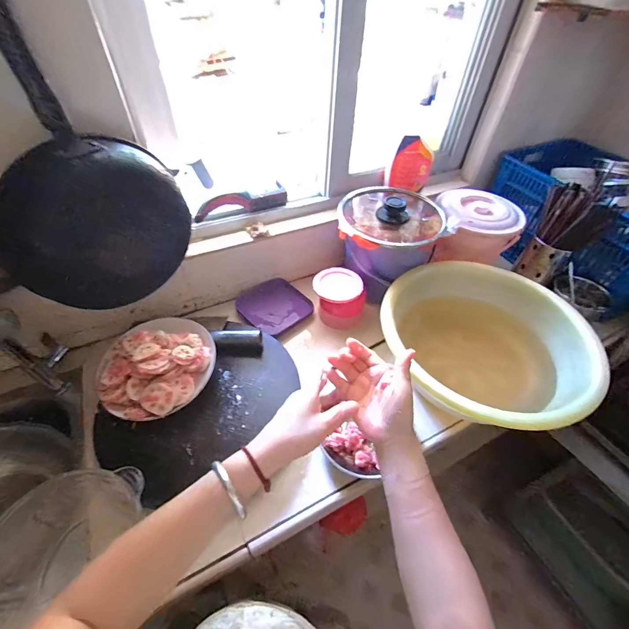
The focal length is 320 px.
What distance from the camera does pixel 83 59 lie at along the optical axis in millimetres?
390

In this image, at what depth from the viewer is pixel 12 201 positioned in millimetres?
394

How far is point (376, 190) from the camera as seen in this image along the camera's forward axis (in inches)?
29.28

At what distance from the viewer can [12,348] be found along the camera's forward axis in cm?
54.0

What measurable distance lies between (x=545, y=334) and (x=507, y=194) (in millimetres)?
445

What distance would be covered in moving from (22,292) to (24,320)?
5.6cm

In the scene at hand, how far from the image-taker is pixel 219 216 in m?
0.707

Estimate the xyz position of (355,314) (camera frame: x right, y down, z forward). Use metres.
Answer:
(0.095, -0.001, 0.746)

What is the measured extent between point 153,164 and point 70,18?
0.163m

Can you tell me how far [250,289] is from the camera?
791 mm

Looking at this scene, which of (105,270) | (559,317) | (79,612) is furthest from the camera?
(559,317)

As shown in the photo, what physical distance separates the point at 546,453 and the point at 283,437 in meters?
1.004

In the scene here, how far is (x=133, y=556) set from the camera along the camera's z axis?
280 millimetres

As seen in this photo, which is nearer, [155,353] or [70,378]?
[155,353]

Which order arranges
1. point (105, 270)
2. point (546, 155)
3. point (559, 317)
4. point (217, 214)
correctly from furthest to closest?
point (546, 155)
point (217, 214)
point (559, 317)
point (105, 270)

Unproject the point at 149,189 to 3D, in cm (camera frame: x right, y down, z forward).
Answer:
(-25.0, -19.0, 49.1)

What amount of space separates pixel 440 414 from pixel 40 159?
0.706 meters

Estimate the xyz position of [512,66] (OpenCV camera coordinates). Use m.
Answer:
(0.442, -0.553, 0.720)

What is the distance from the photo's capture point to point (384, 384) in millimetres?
408

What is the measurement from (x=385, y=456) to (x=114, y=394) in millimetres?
428

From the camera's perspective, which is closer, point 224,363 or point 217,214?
point 224,363

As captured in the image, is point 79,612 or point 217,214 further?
point 217,214

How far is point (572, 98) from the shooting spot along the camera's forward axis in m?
0.952
